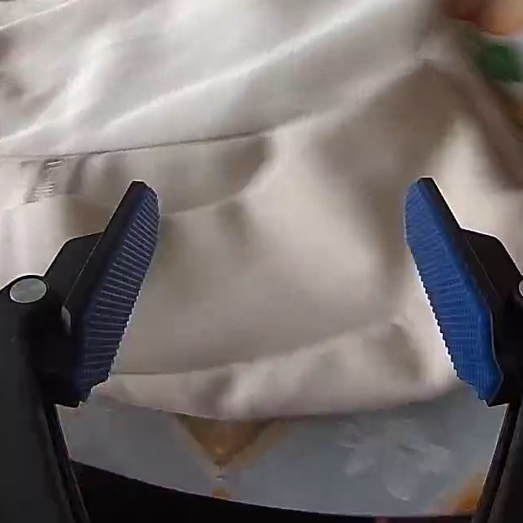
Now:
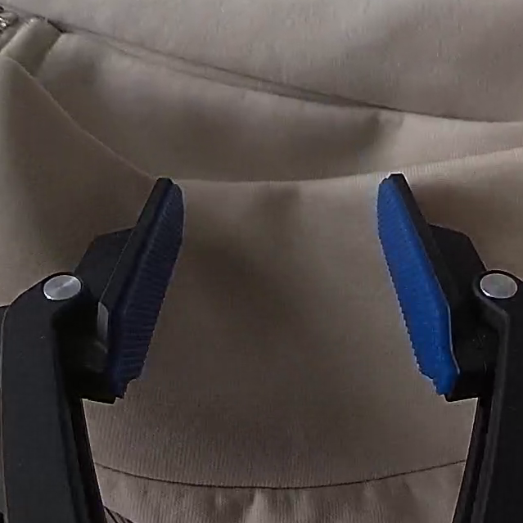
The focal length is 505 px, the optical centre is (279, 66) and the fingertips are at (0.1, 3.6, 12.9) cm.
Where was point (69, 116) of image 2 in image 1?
[106, 204]
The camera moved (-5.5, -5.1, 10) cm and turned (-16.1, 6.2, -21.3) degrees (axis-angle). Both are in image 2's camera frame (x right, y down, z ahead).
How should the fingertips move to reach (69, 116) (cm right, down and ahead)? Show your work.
In image 1: (106, 204)
Lens distortion: significant, but it mostly cancels in the depth
Without the rotation = (106, 204) rotated by (16.1, -6.2, 21.3) degrees = (33, -19)
Shift in y = -19 − 116 = -135 px
Pixels from centre = -19 − 66 = -85 px
Depth = (focal length × move down − pixels from centre × move ahead) / shift = (505 × (-5.1) − (-85) × 10) / (-135) = (-2575.5 − (-850)) / (-135) = -1725.5 / (-135) = 12.8 cm
Right of the camera ≈ -5.7 cm
Down from the camera ≈ 1.4 cm
From the fingertips = (right, down, depth) − fingertips = (-5.7, 1.4, 12.8) − (0.1, 3.6, 12.9) = (-5.8, -2.2, -0.1) cm
Between the fingers? no
